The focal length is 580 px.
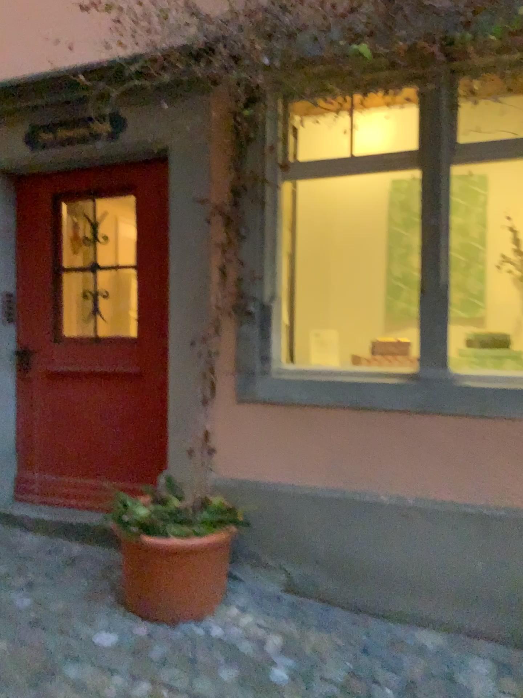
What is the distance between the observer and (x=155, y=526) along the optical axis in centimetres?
240

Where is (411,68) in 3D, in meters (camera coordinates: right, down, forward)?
(0.63, -1.15, 2.45)

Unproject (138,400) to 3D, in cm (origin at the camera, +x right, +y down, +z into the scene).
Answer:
(-65, 32, 313)

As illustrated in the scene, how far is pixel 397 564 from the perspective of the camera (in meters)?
2.46

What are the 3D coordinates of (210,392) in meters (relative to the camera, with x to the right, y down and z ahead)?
(-0.24, 0.24, 2.75)

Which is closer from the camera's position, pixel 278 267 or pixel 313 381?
pixel 313 381

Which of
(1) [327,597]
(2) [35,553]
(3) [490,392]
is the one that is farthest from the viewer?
(2) [35,553]

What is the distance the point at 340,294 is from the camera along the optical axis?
11.2 ft

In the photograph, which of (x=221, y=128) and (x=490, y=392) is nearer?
(x=490, y=392)

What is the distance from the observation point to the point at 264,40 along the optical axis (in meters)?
2.50

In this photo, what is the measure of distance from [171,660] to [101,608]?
0.47 metres

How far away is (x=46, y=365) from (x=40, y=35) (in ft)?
5.89

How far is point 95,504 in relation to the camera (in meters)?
3.14

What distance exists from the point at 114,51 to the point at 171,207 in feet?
2.69

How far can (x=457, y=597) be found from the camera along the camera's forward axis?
237cm

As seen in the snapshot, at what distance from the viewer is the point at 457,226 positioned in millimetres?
3061

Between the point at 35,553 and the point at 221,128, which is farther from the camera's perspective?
the point at 35,553

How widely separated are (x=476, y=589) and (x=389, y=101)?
252 cm

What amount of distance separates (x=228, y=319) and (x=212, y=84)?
104 cm

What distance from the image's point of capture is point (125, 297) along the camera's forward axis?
15.1 feet

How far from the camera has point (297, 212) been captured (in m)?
3.48

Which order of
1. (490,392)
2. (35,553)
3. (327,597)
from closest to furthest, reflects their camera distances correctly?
(490,392) → (327,597) → (35,553)

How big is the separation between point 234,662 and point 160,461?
122cm
